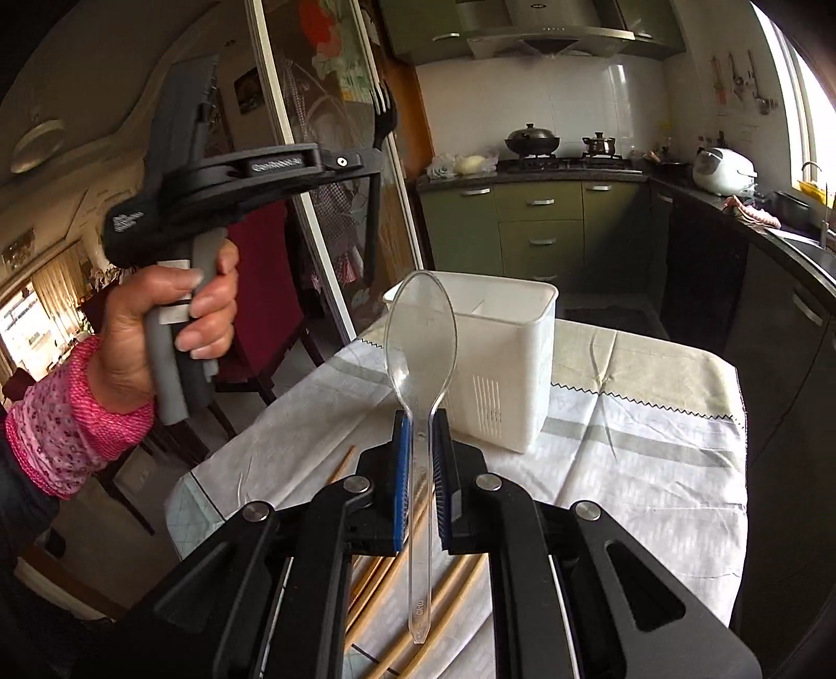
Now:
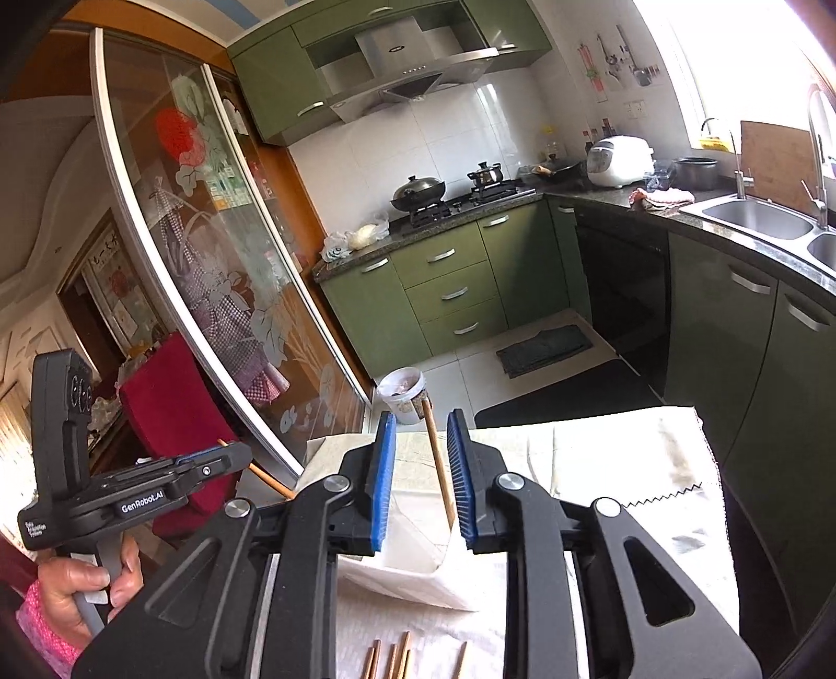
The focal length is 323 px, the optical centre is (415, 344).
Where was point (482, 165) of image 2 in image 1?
[598, 134]
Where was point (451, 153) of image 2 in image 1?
[571, 115]
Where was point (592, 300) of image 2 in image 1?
[666, 291]
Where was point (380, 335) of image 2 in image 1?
[462, 258]
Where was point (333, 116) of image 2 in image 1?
[466, 50]
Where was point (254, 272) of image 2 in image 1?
hidden
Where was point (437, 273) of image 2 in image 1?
[532, 217]
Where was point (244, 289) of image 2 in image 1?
hidden
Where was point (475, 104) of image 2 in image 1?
[603, 78]
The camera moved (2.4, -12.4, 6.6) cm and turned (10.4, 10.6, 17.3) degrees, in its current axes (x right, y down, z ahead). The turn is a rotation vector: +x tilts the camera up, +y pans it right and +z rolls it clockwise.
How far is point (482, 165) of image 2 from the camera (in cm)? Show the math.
Match in image 1: (598, 134)
Lens distortion: too large to triangulate
Estimated depth ≈ 160.4 cm
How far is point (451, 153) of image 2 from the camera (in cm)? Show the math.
Match in image 1: (571, 115)
Lens distortion: too large to triangulate
Estimated depth ≈ 179.1 cm
